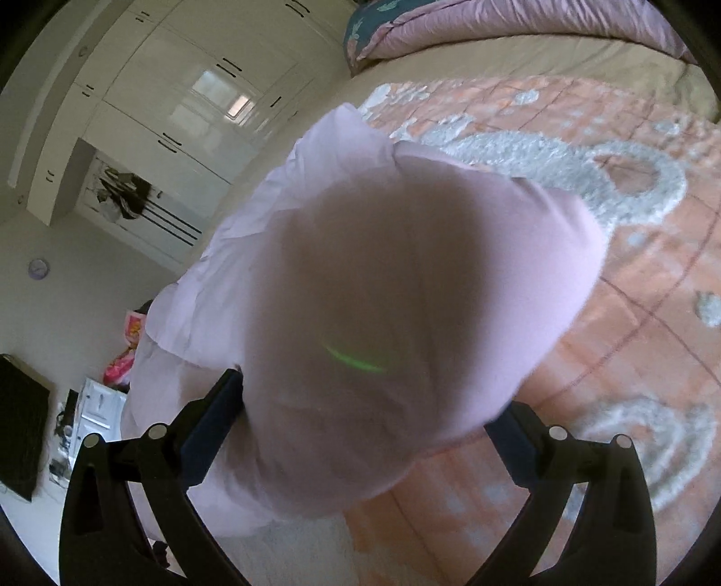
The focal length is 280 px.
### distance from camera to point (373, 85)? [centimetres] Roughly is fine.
Estimated at 52cm.

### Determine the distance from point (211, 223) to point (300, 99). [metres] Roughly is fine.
About 1.51m apart.

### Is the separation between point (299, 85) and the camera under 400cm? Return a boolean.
True

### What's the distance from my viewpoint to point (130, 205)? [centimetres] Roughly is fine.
The camera is 209cm from point (130, 205).

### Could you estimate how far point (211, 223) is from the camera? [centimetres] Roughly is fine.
Roughly 115cm.

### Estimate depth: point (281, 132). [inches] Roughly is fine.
The camera is 43in from point (281, 132).

